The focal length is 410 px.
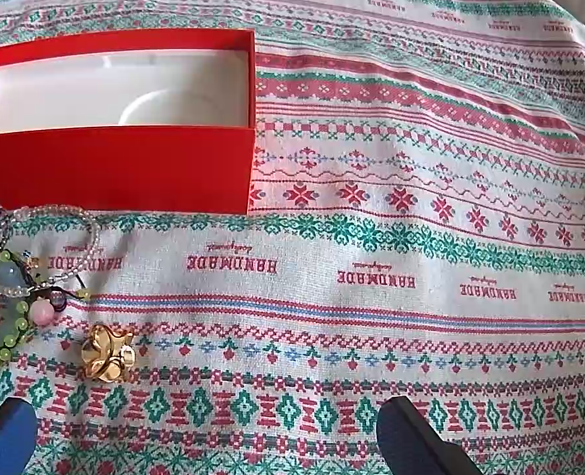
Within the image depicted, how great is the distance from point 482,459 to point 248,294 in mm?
139

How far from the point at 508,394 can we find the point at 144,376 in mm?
182

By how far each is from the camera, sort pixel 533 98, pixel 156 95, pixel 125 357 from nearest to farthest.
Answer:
pixel 125 357 < pixel 156 95 < pixel 533 98

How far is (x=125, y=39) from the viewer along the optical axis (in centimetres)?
20.7

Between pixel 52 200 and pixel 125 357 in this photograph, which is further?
pixel 52 200

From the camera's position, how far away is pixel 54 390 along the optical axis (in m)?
0.14

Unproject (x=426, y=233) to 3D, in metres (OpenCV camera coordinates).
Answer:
(0.075, -0.004, 0.217)

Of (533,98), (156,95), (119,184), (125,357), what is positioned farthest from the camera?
(533,98)

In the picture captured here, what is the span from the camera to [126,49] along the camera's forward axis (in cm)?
21.3

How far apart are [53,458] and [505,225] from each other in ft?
0.92

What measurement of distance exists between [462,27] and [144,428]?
1.495 feet

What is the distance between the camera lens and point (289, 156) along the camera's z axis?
0.24 meters

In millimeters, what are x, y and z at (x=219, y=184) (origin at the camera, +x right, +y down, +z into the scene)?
(-34, -25, 188)

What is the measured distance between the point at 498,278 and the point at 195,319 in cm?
17.1

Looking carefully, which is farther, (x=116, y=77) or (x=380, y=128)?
(x=380, y=128)

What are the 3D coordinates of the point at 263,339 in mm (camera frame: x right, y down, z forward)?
(-12, 45, 174)

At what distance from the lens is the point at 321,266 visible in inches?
7.62

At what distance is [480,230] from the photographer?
231 millimetres

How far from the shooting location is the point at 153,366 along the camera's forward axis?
15.9 centimetres

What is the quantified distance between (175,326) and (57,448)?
0.249 ft

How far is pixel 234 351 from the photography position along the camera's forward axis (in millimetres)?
169

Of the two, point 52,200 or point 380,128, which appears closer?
point 52,200

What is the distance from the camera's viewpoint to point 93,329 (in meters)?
0.17
